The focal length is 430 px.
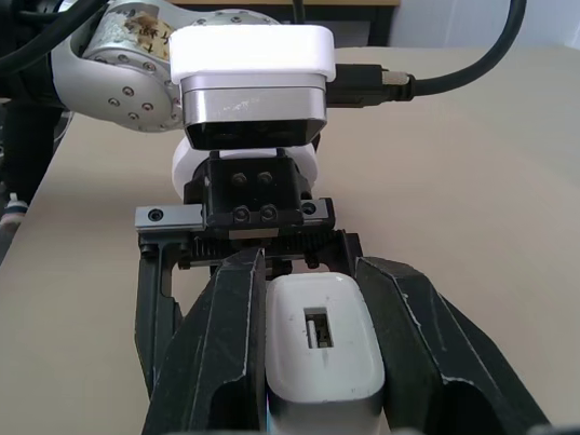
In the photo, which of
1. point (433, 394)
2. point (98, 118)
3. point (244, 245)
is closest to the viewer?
point (433, 394)

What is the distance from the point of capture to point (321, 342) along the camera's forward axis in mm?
83

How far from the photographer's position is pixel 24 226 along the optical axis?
25.1 centimetres

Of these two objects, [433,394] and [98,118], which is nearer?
[433,394]

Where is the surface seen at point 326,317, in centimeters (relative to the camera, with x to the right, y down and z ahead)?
(0.7, 2.1, 8.7)

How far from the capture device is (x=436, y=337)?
2.57 inches

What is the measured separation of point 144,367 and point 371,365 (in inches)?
2.86

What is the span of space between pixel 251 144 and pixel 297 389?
0.086 m

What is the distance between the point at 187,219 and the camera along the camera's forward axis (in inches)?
5.93

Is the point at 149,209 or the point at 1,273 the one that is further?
the point at 1,273

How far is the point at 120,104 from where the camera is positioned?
0.683ft

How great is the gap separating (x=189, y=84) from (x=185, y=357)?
77 millimetres

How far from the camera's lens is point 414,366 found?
0.065 metres

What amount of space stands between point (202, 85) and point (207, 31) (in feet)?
0.047

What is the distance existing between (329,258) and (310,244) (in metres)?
0.010

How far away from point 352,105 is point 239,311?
100 millimetres

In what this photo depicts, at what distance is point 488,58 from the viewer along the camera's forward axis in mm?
140

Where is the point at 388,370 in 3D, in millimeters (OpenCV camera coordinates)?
(17, 27, 76)

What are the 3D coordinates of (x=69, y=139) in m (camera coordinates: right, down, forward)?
(-0.186, -0.066, 0.354)

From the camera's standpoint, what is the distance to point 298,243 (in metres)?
0.165

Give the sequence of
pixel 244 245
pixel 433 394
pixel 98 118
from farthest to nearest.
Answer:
pixel 98 118
pixel 244 245
pixel 433 394

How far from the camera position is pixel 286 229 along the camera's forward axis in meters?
0.154

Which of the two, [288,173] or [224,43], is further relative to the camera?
[288,173]
